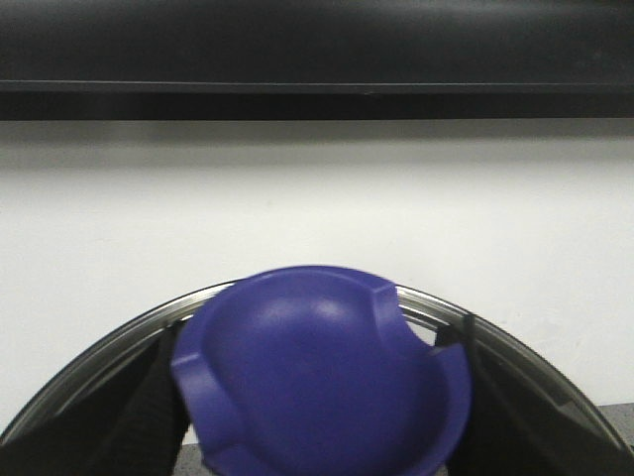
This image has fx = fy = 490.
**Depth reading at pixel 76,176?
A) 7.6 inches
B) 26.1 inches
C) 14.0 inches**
C

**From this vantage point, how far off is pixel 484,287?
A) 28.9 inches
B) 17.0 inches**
B

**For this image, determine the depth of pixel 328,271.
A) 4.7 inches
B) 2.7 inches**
A

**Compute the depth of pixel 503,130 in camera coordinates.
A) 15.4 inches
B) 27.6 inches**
A

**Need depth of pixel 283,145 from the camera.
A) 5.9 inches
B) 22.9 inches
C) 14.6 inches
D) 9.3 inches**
C

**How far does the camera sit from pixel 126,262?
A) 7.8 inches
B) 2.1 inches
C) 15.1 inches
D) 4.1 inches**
C

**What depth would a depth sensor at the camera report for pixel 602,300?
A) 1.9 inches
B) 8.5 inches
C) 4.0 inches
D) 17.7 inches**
D

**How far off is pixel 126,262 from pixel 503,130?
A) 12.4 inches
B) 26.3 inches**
A

